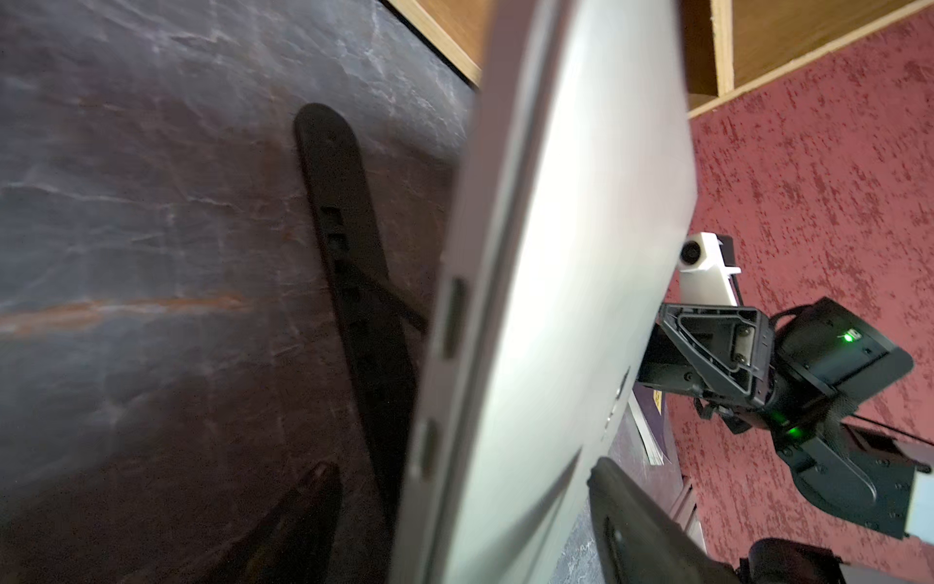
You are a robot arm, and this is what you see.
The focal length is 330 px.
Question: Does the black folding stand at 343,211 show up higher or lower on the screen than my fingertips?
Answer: In the frame, the black folding stand at 343,211 appears higher than the fingertips.

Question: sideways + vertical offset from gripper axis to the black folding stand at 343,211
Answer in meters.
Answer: The in-plane displacement from the gripper axis to the black folding stand at 343,211 amounts to 0.052 meters left and 0.052 meters up.

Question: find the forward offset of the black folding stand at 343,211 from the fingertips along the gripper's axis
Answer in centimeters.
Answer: Measured along the approach axis, the fingertips are short of the black folding stand at 343,211 by 7.9 centimeters.

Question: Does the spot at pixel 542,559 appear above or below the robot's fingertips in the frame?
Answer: In the frame, the spot at pixel 542,559 is below the robot's fingertips.

